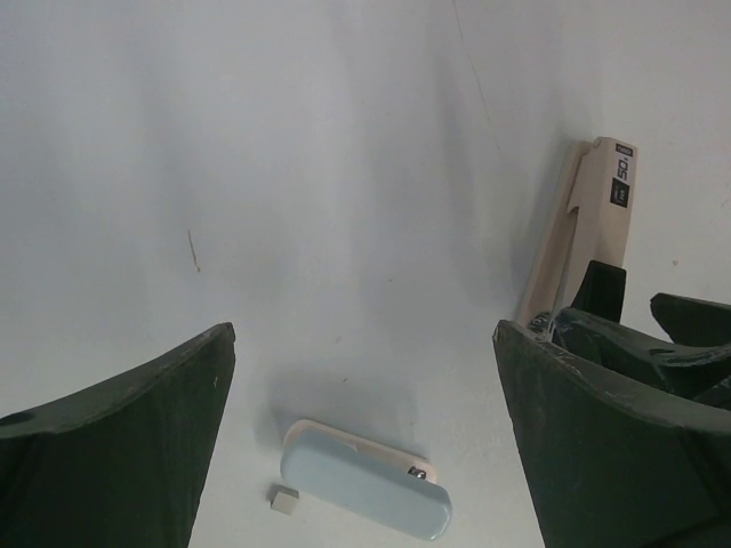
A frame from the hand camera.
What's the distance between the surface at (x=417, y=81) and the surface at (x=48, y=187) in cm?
22.5 centimetres.
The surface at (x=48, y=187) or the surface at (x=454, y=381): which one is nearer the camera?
The surface at (x=48, y=187).
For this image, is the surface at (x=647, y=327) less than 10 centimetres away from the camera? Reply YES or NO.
NO.
